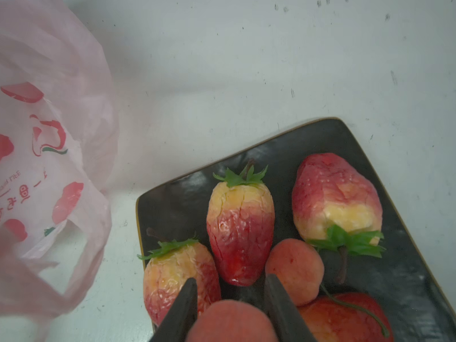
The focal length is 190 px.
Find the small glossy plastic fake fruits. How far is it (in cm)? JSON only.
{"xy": [240, 231], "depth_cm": 13.0}
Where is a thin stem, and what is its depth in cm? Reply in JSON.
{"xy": [359, 306], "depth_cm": 12.0}
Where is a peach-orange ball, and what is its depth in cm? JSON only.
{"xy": [294, 272], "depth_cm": 12.6}
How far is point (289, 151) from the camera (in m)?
0.18
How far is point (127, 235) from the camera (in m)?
0.19
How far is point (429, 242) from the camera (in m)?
0.15
